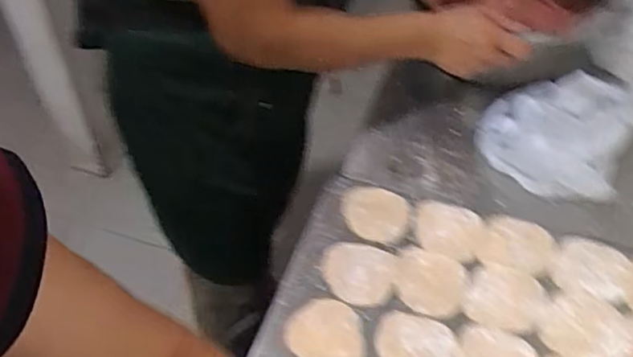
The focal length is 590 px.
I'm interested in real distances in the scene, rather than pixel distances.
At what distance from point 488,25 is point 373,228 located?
0.954 ft

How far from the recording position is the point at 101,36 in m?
0.797

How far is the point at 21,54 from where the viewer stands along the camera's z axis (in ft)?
5.311

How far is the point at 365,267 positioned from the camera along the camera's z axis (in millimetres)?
647

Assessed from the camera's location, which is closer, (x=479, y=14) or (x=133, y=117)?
(x=479, y=14)

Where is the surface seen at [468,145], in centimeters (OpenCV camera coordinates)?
(19.5, -4.2, 76.0)

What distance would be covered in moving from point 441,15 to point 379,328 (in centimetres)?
37.4

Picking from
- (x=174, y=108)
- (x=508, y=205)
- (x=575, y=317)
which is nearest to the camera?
(x=575, y=317)

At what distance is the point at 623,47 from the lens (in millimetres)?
811

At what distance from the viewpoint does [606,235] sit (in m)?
0.668

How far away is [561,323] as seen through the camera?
0.604m

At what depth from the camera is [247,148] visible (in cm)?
83.1

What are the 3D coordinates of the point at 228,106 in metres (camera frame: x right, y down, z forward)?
(-0.114, -0.093, 0.772)

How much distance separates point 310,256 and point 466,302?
0.172 metres

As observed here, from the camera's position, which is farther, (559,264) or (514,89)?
(514,89)

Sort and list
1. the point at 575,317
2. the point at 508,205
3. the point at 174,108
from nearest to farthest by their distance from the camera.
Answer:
1. the point at 575,317
2. the point at 508,205
3. the point at 174,108

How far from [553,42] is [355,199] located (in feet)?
1.038

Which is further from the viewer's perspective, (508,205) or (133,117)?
(133,117)

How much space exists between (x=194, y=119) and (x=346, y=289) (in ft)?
1.079

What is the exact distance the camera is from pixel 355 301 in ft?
2.039

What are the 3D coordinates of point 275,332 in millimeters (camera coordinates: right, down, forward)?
(-42, 156, 603)

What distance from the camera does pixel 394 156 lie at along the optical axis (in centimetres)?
76.2

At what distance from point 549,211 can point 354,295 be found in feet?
0.836
